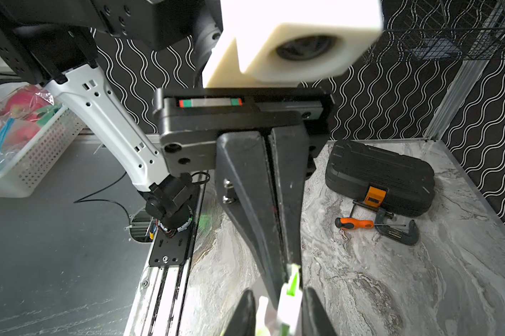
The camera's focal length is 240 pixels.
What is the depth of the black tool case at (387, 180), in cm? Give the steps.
Actual size: about 25.2 cm
Edges: (327, 164), (434, 193)
Size in pixels = sqrt((434 - 327)^2 + (193 - 164)^2) = 111 px
Distance from the camera = focal length * actual size / size in pixels = 240 * 25.2 / 111 = 54.5 cm
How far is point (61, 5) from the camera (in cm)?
20.9
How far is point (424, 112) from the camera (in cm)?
77.9
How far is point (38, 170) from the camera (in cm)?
59.5
